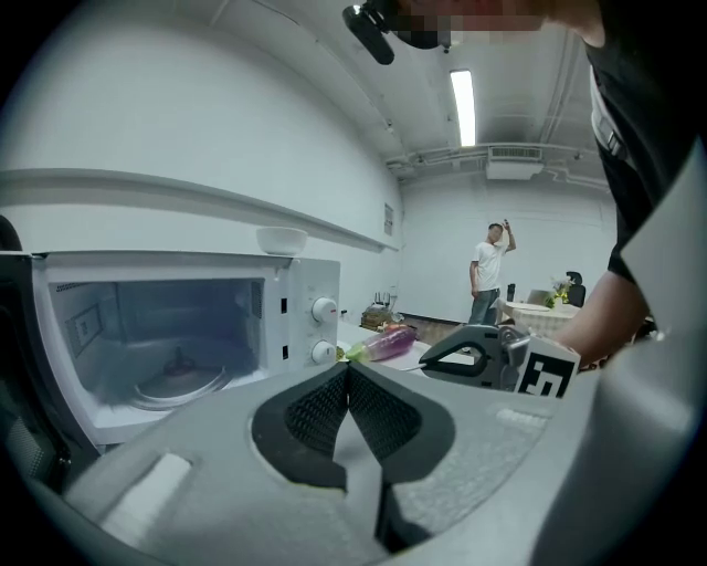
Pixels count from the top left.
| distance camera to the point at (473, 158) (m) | 2.1 |
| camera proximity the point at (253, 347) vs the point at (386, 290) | point at (253, 347) |
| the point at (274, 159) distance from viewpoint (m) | 1.1 |
